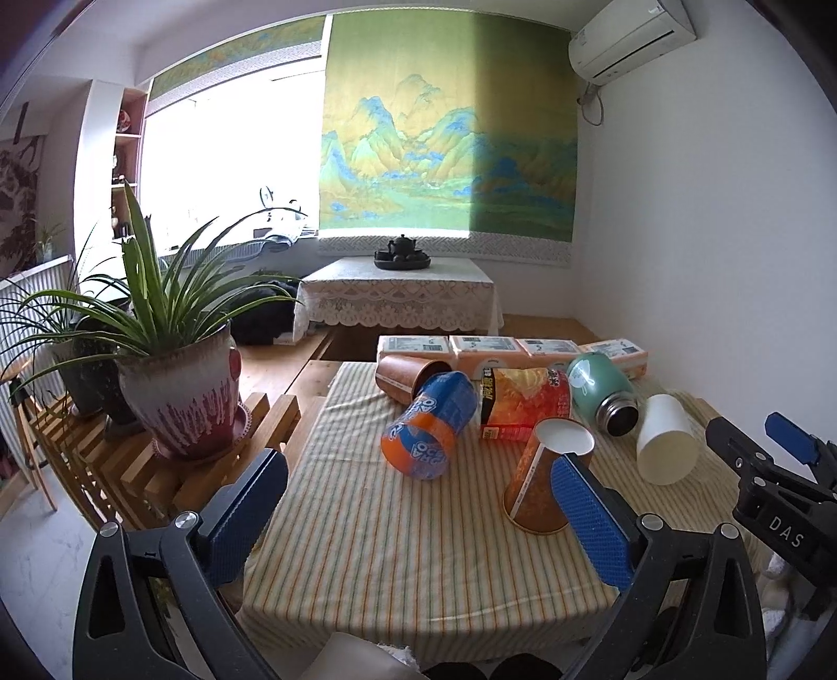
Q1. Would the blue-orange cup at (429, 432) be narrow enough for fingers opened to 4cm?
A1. No.

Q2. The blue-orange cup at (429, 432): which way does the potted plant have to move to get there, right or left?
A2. right

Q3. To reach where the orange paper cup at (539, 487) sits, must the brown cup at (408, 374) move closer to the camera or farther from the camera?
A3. closer

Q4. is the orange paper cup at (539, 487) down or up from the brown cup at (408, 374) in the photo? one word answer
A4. down

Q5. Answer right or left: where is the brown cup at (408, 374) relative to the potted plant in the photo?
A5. right

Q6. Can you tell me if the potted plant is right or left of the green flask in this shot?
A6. left

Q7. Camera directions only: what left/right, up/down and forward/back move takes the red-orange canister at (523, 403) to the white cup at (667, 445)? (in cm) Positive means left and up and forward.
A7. -15.5, -4.6, -6.2

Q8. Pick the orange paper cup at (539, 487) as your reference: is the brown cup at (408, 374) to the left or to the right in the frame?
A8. left

